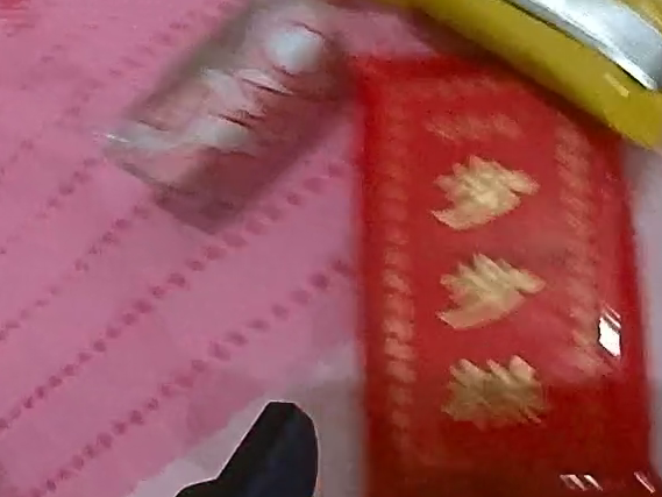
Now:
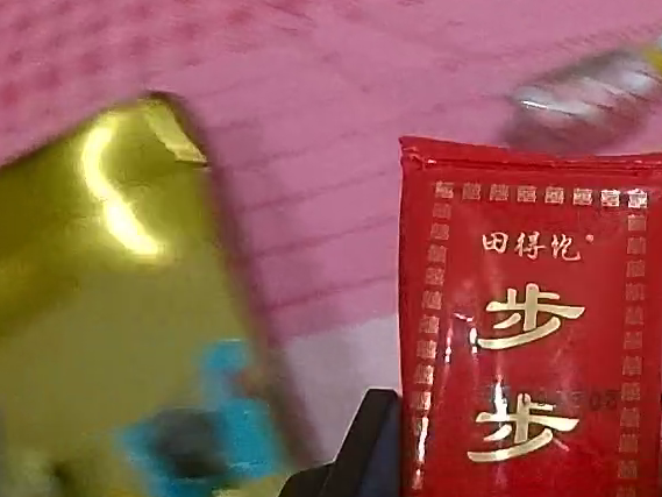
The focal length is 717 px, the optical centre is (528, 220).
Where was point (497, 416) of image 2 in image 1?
moved
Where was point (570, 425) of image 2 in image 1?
moved
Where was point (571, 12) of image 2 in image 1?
out of view
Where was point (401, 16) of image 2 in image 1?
[16, 54]
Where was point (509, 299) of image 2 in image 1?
moved
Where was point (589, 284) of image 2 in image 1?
moved
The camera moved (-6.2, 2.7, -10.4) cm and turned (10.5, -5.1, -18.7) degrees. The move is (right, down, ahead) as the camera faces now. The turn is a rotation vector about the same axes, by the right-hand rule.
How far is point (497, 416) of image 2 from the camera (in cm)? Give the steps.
Same point in image 1: it moved, so can't triangulate
Depth ≈ 10.6 cm
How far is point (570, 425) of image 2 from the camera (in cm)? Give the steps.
Same point in image 1: it moved, so can't triangulate
Depth ≈ 10.5 cm
